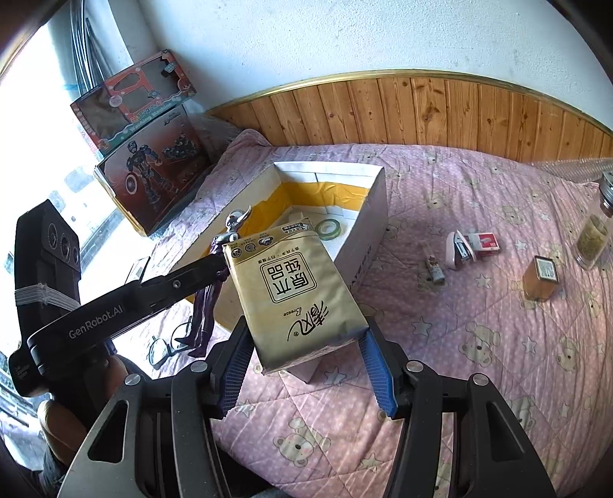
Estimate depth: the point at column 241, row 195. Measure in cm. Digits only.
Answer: 39.1
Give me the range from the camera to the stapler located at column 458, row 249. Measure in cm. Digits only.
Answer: 30.5
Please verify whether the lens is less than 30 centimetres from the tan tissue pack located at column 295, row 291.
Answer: Yep.
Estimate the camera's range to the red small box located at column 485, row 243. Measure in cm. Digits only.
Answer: 30.2
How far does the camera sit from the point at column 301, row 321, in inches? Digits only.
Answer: 4.1
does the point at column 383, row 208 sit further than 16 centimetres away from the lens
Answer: Yep.
